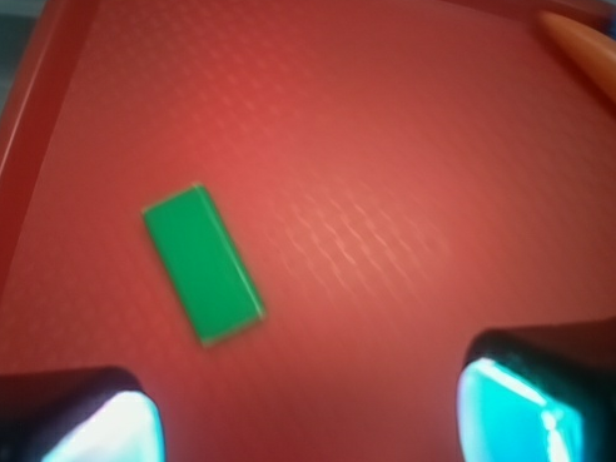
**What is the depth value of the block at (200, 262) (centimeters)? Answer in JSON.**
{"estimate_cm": 18.7}

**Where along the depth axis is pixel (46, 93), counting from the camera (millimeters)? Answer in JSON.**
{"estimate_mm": 200}

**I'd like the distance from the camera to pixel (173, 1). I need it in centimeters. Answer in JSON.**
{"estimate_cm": 21.9}

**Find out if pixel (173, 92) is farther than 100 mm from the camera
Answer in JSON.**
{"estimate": true}

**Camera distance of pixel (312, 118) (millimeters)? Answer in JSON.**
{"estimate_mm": 211}

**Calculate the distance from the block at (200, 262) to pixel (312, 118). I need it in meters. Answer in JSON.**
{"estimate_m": 0.090}

